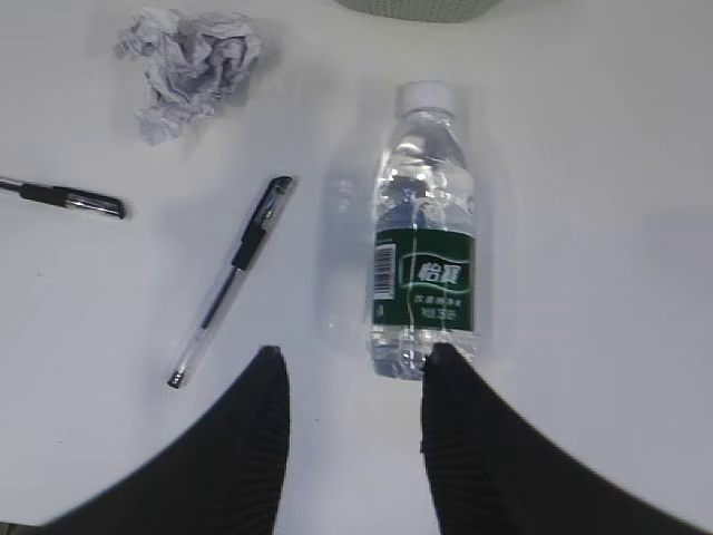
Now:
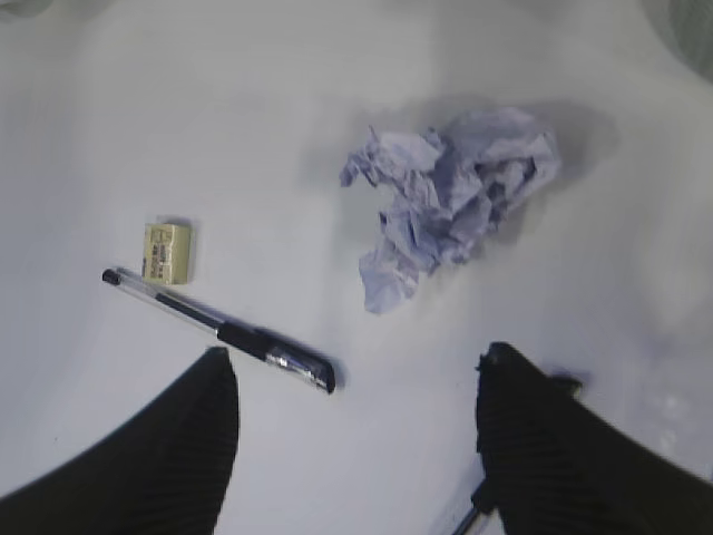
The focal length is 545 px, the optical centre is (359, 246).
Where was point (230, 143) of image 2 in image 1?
[20, 53]
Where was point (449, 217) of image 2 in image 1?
[194, 76]
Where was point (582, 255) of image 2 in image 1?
[284, 108]
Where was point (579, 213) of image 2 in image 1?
[281, 83]
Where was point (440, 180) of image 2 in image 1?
[187, 49]
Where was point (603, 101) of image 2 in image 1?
[287, 18]
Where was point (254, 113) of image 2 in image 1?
[40, 30]
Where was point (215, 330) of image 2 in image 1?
[17, 192]
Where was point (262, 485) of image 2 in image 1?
[68, 303]
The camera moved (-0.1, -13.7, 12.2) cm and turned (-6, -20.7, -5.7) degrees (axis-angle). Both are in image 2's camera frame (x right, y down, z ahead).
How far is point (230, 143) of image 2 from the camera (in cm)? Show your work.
Match in image 1: (20, 53)
Lens distortion: small
Without the rotation = (20, 53) rotated by (6, 20.7, 5.7) degrees = (263, -4)
Shift in y = -4 - 143 = -147 px
Pixels from centre = -4 - 246 = -250 px
Depth = (focal length * move down - pixels from centre * move ahead) / shift = (545 * (-13.7) - (-250) * 12.2) / (-147) = (-7466.5 - (-3050)) / (-147) = -4416.5 / (-147) = 30.0 cm
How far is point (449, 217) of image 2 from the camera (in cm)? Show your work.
Match in image 1: (194, 76)
Lens distortion: small
Without the rotation = (194, 76) rotated by (6, 20.7, 5.7) degrees = (414, 12)
Shift in y = 12 - 217 = -205 px
Pixels from centre = 12 - 246 = -234 px
Depth = (focal length * move down - pixels from centre * move ahead) / shift = (545 * (-13.7) - (-234) * 12.2) / (-205) = (-7466.5 - (-2854.8)) / (-205) = -4611.7 / (-205) = 22.5 cm
